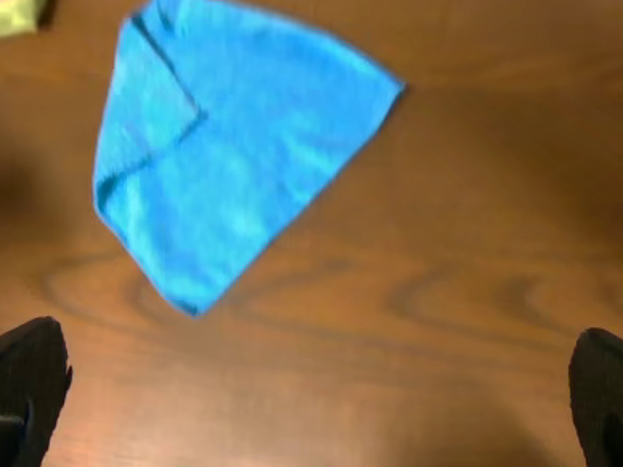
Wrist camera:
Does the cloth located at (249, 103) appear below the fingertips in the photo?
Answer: No.
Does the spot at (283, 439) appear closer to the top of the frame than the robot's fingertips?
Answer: No.
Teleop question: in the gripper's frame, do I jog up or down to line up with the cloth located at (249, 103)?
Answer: Move the gripper down.
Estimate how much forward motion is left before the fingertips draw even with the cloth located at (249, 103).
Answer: I'd say 437 mm.
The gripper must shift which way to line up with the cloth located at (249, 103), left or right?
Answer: The answer is left.
